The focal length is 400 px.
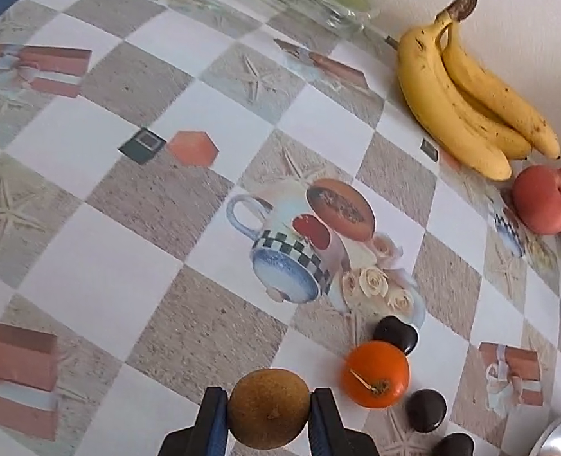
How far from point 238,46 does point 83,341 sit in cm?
25.1

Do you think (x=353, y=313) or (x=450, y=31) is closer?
(x=353, y=313)

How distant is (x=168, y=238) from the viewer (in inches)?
8.22

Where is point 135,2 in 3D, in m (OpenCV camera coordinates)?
(-0.118, -0.199, 0.284)

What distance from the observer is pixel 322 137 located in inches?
11.39

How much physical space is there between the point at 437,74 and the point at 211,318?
0.314 metres

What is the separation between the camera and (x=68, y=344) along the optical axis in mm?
163

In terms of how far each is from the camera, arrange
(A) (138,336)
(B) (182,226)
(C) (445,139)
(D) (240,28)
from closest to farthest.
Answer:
(A) (138,336) < (B) (182,226) < (D) (240,28) < (C) (445,139)

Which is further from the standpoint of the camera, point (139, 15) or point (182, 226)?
point (139, 15)

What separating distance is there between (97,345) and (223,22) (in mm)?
281

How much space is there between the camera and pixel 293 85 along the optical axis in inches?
11.93

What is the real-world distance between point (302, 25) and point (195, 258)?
28.2 cm

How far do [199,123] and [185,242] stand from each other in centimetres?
8.8

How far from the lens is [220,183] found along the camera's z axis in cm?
23.7

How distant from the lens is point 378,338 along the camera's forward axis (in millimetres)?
222

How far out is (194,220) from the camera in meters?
0.220

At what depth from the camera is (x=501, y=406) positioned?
0.251 meters

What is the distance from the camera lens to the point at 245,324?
204mm

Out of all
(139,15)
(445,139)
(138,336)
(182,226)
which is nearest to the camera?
(138,336)

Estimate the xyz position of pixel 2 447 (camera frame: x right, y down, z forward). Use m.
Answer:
(-0.128, 0.095, 0.127)

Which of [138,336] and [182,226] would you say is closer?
[138,336]

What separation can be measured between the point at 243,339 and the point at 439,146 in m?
0.275

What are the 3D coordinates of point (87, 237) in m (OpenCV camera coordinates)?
(-0.101, 0.002, 0.191)
